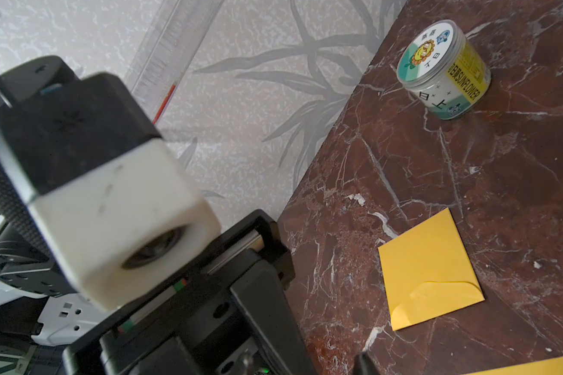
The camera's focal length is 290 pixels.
the yellow envelope at x=432, y=285 width: 105 mm
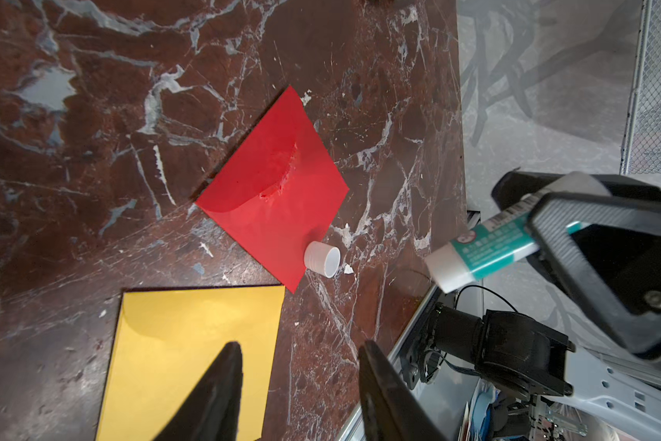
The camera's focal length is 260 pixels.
the white cap at x=321, y=259 width: 30 mm
